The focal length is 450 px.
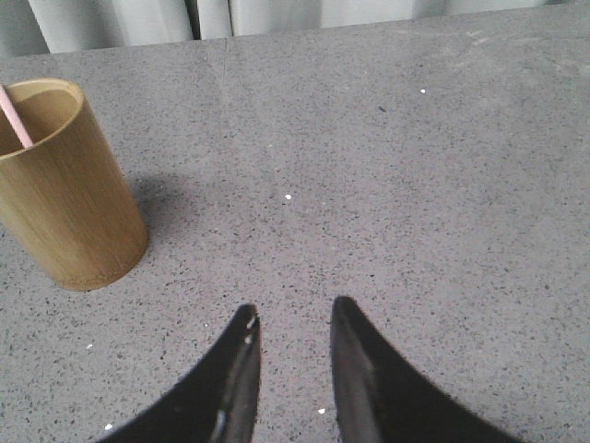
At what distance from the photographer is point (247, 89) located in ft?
1.671

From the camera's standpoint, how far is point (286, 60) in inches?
21.50

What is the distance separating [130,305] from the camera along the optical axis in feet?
1.064

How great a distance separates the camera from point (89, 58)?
57.8cm

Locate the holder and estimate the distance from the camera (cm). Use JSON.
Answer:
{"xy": [67, 189], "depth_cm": 27.0}

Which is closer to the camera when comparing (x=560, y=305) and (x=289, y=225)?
(x=560, y=305)

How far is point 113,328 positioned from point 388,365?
10.83 inches

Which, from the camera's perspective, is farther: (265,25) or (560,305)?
(265,25)

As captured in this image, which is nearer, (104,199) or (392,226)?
(104,199)

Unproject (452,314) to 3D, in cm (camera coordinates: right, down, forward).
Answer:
(10.6, 6.9, 30.3)

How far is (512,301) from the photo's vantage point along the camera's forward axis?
307mm

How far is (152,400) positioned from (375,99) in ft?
1.156

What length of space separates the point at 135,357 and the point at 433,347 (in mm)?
191

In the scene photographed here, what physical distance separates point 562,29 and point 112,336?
1.939 feet

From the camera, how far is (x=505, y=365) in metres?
0.278

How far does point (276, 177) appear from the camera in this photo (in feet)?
1.334

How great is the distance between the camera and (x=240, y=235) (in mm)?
363

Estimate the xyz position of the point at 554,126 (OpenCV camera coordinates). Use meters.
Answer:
(0.245, -0.078, 0.427)
